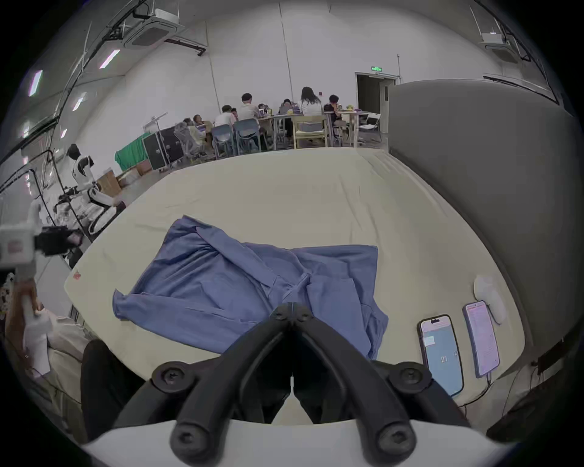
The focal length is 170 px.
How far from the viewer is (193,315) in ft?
0.938

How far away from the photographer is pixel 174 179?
3.893ft

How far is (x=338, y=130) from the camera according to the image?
348.6 centimetres

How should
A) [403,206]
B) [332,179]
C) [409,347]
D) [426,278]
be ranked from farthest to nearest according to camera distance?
[332,179]
[403,206]
[426,278]
[409,347]

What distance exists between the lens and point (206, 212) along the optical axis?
24.55 inches

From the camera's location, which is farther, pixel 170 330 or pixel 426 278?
pixel 426 278

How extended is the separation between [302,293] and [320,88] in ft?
20.026

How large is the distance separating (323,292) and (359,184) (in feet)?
1.681

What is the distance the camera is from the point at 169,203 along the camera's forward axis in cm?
76.3

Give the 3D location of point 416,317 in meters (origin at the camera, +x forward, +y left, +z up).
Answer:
(0.245, -0.234, -0.157)

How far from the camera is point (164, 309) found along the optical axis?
29.4 cm

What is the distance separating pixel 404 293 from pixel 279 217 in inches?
15.77

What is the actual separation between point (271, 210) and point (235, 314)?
0.365 metres

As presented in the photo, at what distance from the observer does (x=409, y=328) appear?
0.234 m

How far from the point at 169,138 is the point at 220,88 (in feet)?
7.941

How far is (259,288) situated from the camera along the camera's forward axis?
0.335 m

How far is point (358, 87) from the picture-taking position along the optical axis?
13.382 ft

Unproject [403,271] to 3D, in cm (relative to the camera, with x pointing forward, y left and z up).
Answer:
(32.7, -24.6, -8.4)

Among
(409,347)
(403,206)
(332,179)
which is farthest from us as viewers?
(332,179)

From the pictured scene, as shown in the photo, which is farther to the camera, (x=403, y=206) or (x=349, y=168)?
(x=349, y=168)

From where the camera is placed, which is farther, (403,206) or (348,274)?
(403,206)

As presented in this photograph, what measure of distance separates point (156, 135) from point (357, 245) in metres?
5.802

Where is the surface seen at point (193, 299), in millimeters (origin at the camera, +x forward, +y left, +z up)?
(326, 218, -144)
